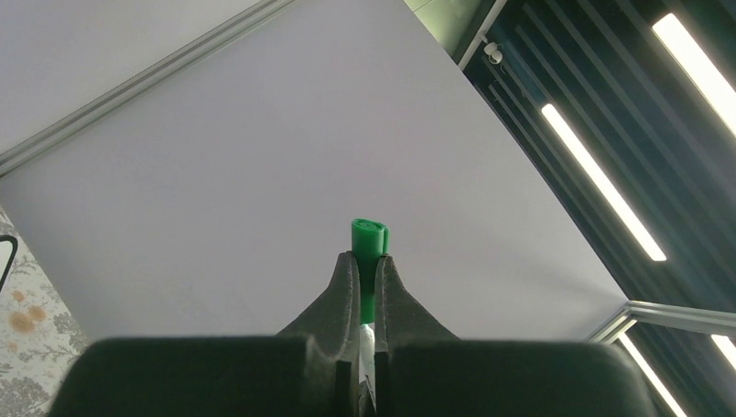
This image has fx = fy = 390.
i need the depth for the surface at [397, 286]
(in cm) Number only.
10.9
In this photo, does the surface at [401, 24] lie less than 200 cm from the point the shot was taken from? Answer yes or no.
yes
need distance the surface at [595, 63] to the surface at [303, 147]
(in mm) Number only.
1851
